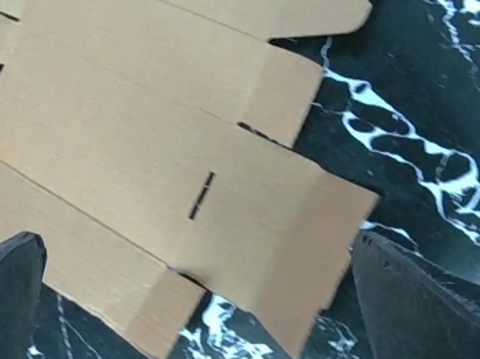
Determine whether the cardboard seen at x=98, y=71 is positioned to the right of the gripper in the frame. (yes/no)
No
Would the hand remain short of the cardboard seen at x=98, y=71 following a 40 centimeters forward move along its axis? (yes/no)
No
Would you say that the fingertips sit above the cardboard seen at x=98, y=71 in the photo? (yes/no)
No
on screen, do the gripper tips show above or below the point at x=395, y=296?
Above
